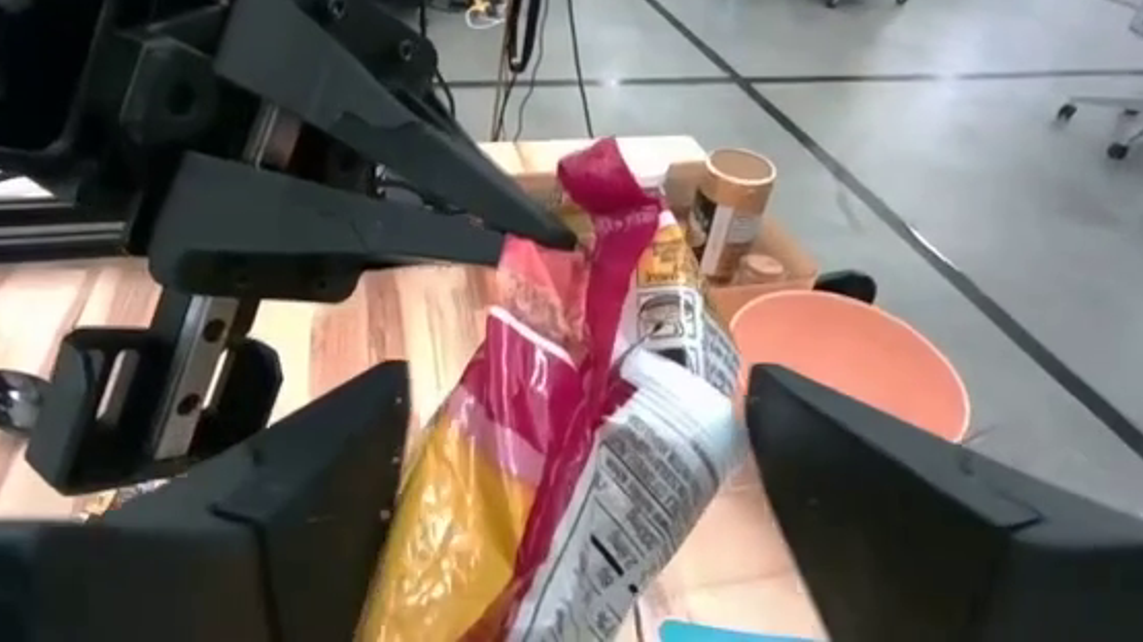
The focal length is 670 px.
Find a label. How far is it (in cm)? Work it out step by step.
Pixel: (670, 443)
Opposite edges: (575, 493), (683, 539)
Size in the image = sqrt((683 - 575)^2 + (539 - 493)^2) = 117 px
True size: about 1.8 cm
Depth = focal length * true size / size in the image = 670 * 1.8 / 117 = 10.3 cm
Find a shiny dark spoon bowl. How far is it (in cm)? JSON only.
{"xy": [3, 391], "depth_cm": 42.9}
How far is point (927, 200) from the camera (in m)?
2.42
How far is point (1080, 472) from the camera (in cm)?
152.2
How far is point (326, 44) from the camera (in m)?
0.13
